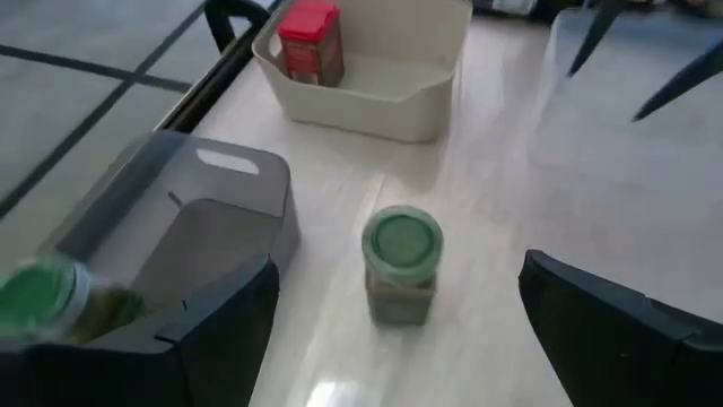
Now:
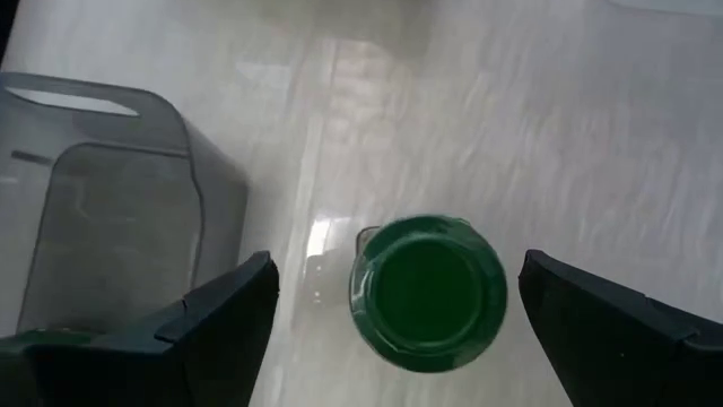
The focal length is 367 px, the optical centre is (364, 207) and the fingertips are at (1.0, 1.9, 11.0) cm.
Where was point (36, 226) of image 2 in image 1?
[152, 248]
